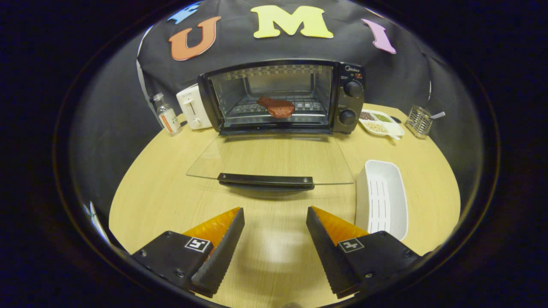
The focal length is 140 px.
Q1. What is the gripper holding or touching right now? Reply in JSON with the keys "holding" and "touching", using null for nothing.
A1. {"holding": null, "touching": null}

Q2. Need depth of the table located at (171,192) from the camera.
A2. 21.6 cm

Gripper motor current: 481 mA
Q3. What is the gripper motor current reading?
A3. 481 mA

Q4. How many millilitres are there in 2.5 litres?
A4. 2500 millilitres

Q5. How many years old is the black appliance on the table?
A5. Can't tell from the photo.

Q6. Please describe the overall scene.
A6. A fisheye view shows a light wood-coloured table with a black toaster oven whose glass door is folded down, and something reddish-brown inside. A white plastic basket and a few small items sit nearby, and colourful letters are fixed to a dark backdrop. Two gripper fingers with orange and black parts reach in from the bottom.

